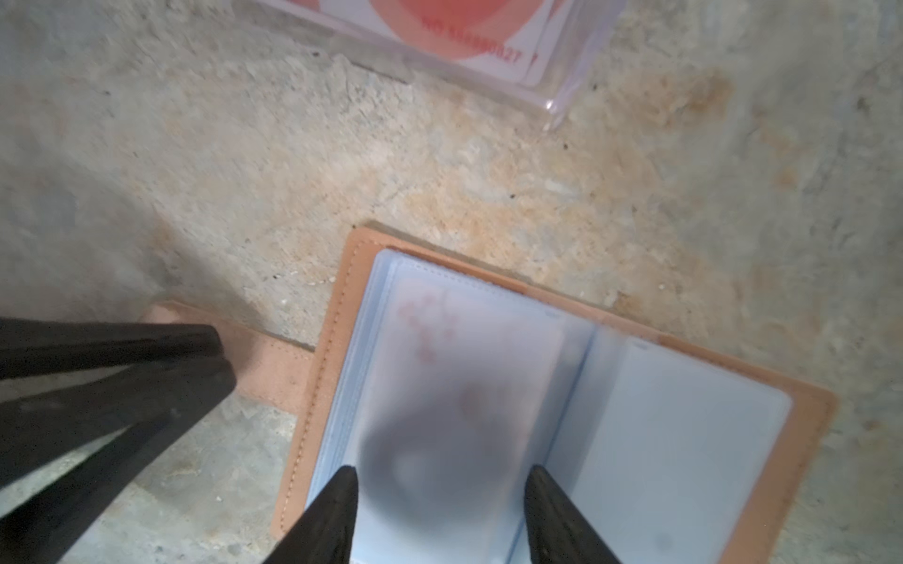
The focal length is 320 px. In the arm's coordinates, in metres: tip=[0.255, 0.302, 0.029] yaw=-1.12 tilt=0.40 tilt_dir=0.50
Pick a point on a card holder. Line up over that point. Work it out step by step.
Card holder: pixel (338, 311)
Spot straight below the gripper: (440, 456)
Gap right in the image ≈ -0.035 m
Gap up in the image ≈ 0.046 m
Image right, in the arm's axes = (cos(yaw), sin(yaw)) = (cos(-1.12), sin(-1.12)) = (0.436, -0.900)
Image up, in the arm's axes = (-sin(yaw), cos(yaw)) = (0.900, 0.436)
Move = gap right × image right + gap up × image up = -0.035 × (0.436, -0.900) + 0.046 × (0.900, 0.436) = (0.026, 0.052) m
Goal = tip + move = (0.255, 0.302) + (0.026, 0.052) = (0.281, 0.354) m
Distance to move = √(0.026² + 0.052²) = 0.058 m
Already lined up (within 0.02 m)? 0.058 ≥ 0.02, so no
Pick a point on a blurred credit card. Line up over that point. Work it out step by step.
Blurred credit card: pixel (469, 372)
Spot straight below the gripper: (440, 456)
Gap right in the image ≈ 0.009 m
Gap up in the image ≈ 0.027 m
Image right, in the arm's axes = (cos(yaw), sin(yaw)) = (cos(-1.12), sin(-1.12)) = (0.436, -0.900)
Image up, in the arm's axes = (-sin(yaw), cos(yaw)) = (0.900, 0.436)
Move = gap right × image right + gap up × image up = 0.009 × (0.436, -0.900) + 0.027 × (0.900, 0.436) = (0.028, 0.004) m
Goal = tip + move = (0.255, 0.302) + (0.028, 0.004) = (0.283, 0.306) m
Distance to move = √(0.028² + 0.004²) = 0.028 m
Already lined up (within 0.02 m)? 0.028 ≥ 0.02, so no
